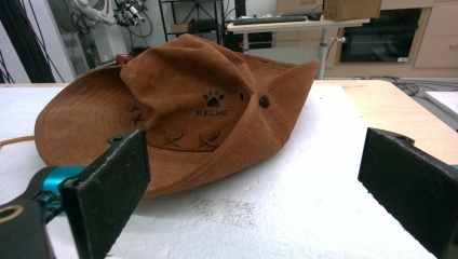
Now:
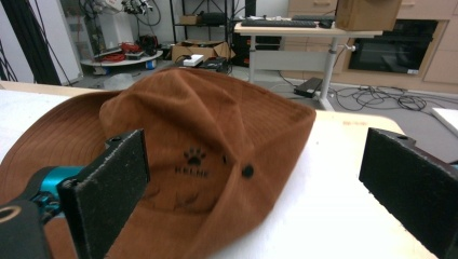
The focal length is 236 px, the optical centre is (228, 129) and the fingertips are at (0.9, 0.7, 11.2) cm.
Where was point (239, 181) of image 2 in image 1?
[257, 108]
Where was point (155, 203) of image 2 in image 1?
[180, 145]
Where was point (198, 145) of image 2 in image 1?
[215, 89]
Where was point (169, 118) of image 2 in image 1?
[187, 68]
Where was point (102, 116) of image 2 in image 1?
[124, 73]
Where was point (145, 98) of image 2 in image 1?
[164, 51]
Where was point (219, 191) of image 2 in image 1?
[239, 118]
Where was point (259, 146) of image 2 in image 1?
[272, 81]
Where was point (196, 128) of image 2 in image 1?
[213, 71]
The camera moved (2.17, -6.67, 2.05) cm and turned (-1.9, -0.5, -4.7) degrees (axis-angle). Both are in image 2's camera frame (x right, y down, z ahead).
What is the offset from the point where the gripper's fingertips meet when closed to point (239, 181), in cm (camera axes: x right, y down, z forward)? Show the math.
Match in image 1: (257, 108)
Lens distortion: small
Without the rotation = (257, 108) rotated by (1.9, 0.5, 4.7) degrees = (261, 103)
Parallax in y = 103 - 181 = -78 px
Pixels from centre = 103 - 129 = -26 px
Depth = (focal length * move down - pixels from centre * move ahead) / parallax = (236 * (-6.67) - (-26) * 2.05) / (-78) = (-1574.12 - (-53.3)) / (-78) = -1520.82 / (-78) = 19.5 cm
Right of the camera = (x - centre x) * depth / focal length = (239 - 228) * 19.5 / 236 = 0.9 cm
Down from the camera = (y - centre y) * depth / focal length = (181 - 129) * 19.5 / 236 = 4.3 cm
Offset = (right, down, depth) - fingertips = (0.9, 4.3, 19.5) - (0.9, 0.7, 11.2) = (0.0, 3.6, 8.3) cm
Is that point where the fingertips would close? no
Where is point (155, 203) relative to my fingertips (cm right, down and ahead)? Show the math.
Match in image 1: (180, 145)
Lens distortion: small
Without the rotation = (180, 145) rotated by (1.9, 0.5, 4.7) degrees = (181, 133)
Parallax in y = 133 - 203 = -70 px
Pixels from centre = 133 - 129 = 4 px
Depth = (focal length * move down - pixels from centre * move ahead) / parallax = (236 * (-6.67) - 4 * 2.05) / (-70) = (-1574.12 - 8.2) / (-70) = -1582.32 / (-70) = 22.6 cm
Right of the camera ~ -7.1 cm
Down from the camera ~ 7.2 cm
Offset = (right, down, depth) - fingertips = (-7.1, 7.2, 22.6) - (0.9, 0.7, 11.2) = (-8.0, 6.5, 11.4) cm
Is that point where the fingertips would close? no
